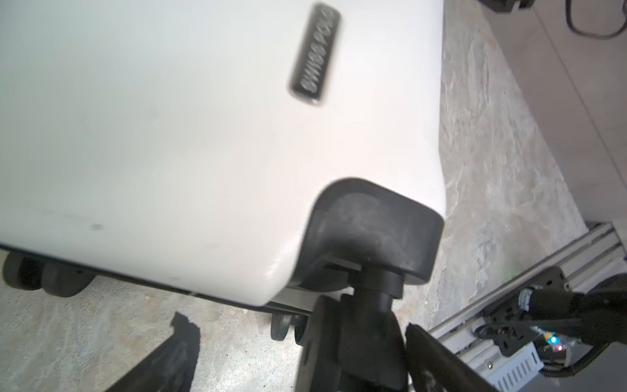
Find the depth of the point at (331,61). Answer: 11.0 centimetres
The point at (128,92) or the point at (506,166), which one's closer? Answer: the point at (128,92)
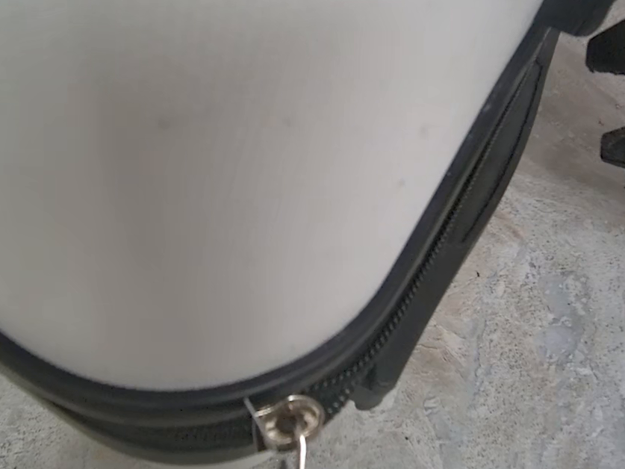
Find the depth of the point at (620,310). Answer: 24.8 centimetres
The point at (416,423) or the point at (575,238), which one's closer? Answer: the point at (416,423)
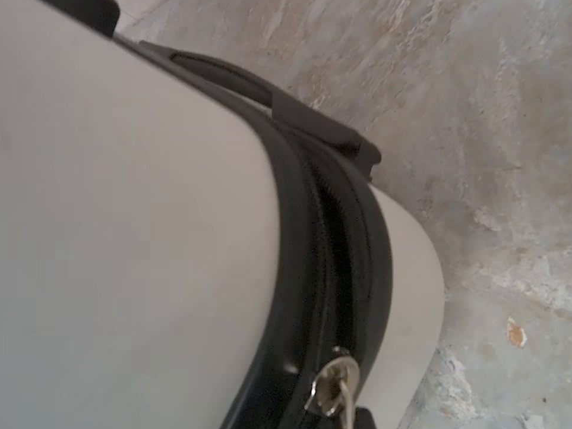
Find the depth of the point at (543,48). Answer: 17.9 centimetres
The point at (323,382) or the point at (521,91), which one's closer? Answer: the point at (323,382)
